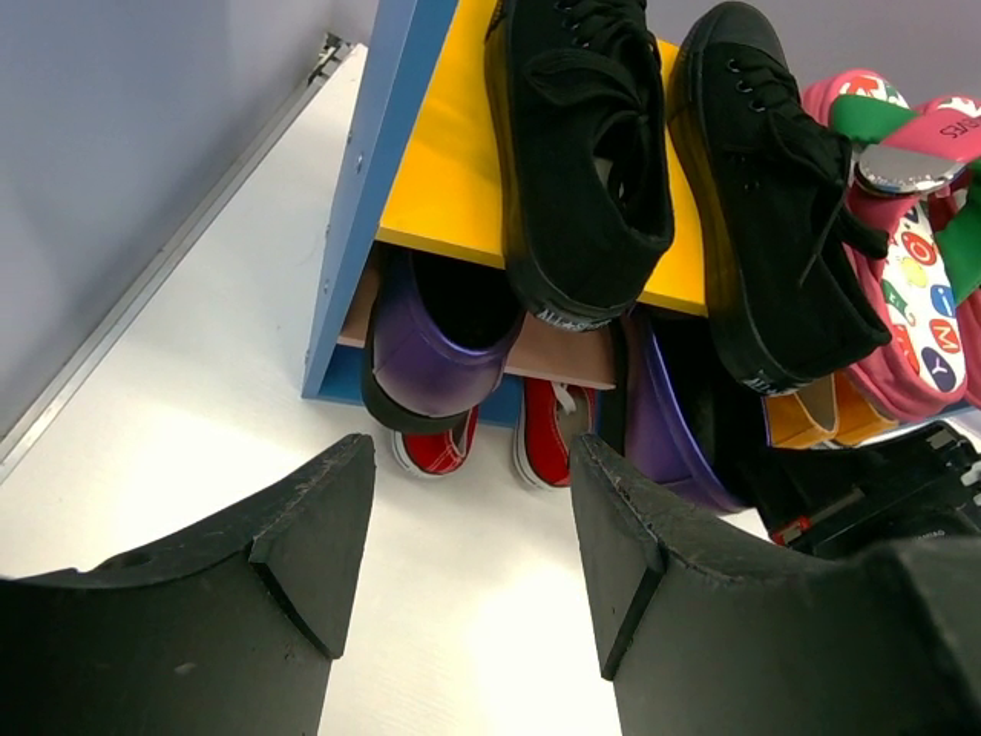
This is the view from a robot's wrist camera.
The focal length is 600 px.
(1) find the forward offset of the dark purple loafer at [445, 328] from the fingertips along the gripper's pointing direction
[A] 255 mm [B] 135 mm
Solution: B
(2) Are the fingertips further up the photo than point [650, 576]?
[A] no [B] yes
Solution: B
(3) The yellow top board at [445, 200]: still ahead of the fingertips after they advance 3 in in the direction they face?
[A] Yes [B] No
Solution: A
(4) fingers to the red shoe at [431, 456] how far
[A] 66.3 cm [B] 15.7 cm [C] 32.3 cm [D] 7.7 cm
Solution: C
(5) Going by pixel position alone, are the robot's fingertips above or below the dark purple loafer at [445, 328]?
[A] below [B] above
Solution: A
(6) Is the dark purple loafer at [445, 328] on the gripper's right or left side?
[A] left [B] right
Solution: A
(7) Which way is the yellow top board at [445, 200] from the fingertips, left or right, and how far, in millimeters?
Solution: 18 mm to the left
